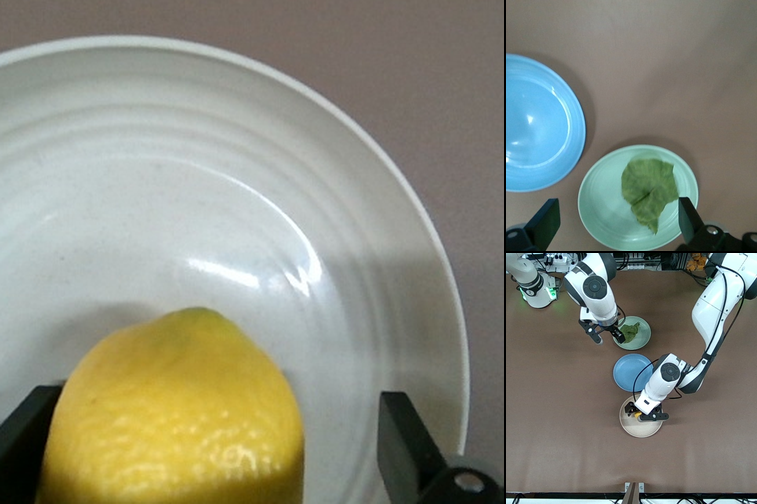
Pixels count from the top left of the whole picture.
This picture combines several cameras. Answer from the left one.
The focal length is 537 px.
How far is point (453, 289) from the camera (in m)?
0.17
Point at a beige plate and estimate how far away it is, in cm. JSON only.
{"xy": [127, 180], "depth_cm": 15.8}
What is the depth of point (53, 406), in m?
0.14
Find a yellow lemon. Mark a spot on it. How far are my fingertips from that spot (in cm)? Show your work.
Where the fingertips would meet: pixel (222, 417), depth ≈ 16.4 cm
Yellow lemon: pixel (170, 428), depth ≈ 10.8 cm
Ahead = object depth - fingertip depth = 10.8 - 16.4 = -5.6 cm
Right of the fingertips ≈ -0.7 cm
Down from the fingertips ≈ -1.9 cm
Straight-line distance = sqrt(ahead^2 + right^2 + down^2) = sqrt((-5.6)^2 + (-0.7)^2 + (-1.9)^2) = 6.0 cm
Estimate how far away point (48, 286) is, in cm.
14.9
